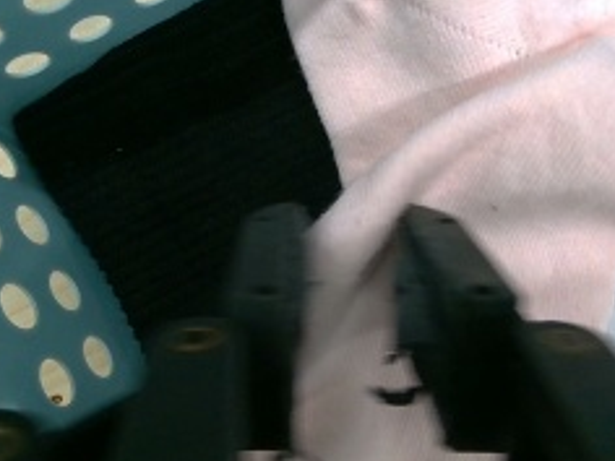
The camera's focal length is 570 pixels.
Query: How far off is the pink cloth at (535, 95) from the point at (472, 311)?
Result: It comes to 40 mm.
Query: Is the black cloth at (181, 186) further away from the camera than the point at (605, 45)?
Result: Yep
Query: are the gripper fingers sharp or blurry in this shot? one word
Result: Blurry
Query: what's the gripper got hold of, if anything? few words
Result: a pale pink cloth
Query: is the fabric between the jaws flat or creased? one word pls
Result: Creased
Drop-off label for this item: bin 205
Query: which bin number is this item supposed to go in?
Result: It should go in bin 205.
